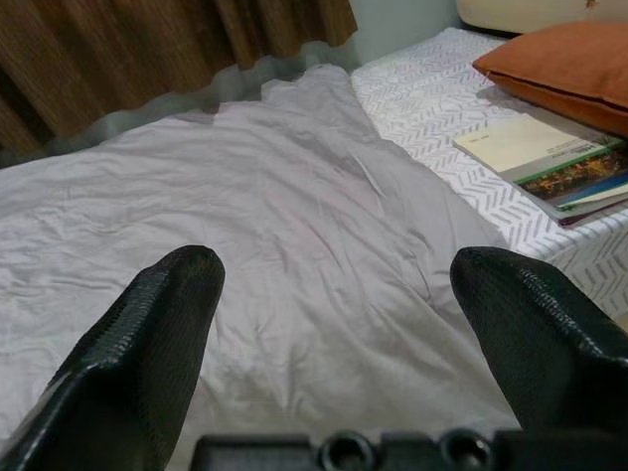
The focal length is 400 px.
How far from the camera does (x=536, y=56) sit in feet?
2.234

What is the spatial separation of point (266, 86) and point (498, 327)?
1.189m

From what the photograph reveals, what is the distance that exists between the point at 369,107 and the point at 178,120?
551 millimetres

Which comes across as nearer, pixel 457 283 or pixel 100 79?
pixel 457 283

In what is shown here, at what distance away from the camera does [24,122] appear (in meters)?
1.079

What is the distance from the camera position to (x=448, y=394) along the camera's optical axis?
477mm

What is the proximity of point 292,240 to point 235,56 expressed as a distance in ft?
2.325

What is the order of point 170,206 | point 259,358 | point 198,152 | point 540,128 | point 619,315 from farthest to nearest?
1. point 198,152
2. point 170,206
3. point 540,128
4. point 619,315
5. point 259,358

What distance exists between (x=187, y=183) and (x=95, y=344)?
840mm

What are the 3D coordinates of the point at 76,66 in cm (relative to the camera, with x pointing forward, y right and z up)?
(107.6, -64.9, 46.2)

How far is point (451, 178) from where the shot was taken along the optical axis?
0.643 m

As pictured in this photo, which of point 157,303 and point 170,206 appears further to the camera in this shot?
point 170,206

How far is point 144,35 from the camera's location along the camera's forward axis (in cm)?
103.1

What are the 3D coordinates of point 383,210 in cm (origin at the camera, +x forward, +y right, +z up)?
(57.0, 9.8, 3.6)

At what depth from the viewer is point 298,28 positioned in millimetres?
1084

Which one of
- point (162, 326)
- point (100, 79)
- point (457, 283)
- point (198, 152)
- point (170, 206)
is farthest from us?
point (100, 79)

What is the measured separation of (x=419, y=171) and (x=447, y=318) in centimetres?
23.1

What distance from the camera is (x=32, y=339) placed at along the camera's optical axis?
578 millimetres

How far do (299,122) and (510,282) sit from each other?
0.832 metres

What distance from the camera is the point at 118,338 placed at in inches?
2.44

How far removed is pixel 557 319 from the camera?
0.065 metres

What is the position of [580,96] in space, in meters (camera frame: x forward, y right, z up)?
(0.594, 0.400, 0.208)

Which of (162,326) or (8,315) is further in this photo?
(8,315)
